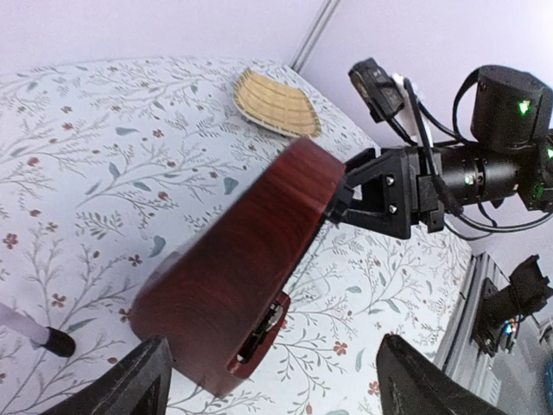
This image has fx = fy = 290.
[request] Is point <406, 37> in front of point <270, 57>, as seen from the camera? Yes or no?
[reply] yes
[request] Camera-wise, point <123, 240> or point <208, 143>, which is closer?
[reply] point <123, 240>
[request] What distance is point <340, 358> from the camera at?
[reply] approximately 27.6 centimeters
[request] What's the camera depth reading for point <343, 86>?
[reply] approximately 75.0 centimeters
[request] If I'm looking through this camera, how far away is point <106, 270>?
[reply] approximately 23.3 centimeters
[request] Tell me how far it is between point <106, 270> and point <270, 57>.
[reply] approximately 68.3 centimeters
